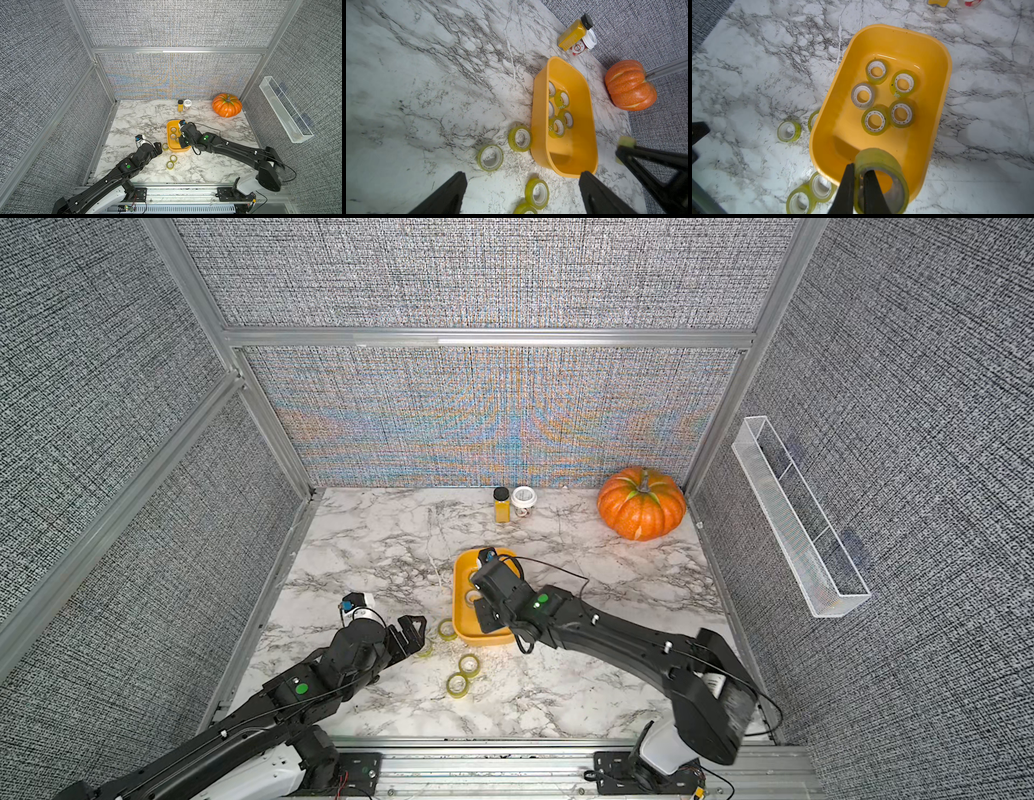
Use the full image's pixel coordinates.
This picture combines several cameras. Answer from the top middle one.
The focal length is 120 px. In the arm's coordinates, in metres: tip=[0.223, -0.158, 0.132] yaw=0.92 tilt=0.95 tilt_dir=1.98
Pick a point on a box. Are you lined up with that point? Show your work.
Box: at (574, 139)
Where the gripper would land if lowered vertically: (480, 165)
Error right in the picture ≈ 0.240 m
Error up in the picture ≈ 0.045 m
Picture right, in the arm's axes = (cos(yaw), sin(yaw)) = (cos(0.92), sin(0.92)) = (0.606, 0.796)
Picture up, in the arm's axes = (-sin(yaw), cos(yaw)) = (-0.796, 0.606)
Move = error right × picture right + error up × picture up = 0.240 × (0.606, 0.796) + 0.045 × (-0.796, 0.606) = (0.110, 0.218) m
Target = tip + move = (0.223, -0.158) + (0.110, 0.218) = (0.333, 0.060) m
Length of the move = √(0.110² + 0.218²) = 0.244 m
Lined up (within 0.02 m)? 0.244 ≥ 0.02, so no
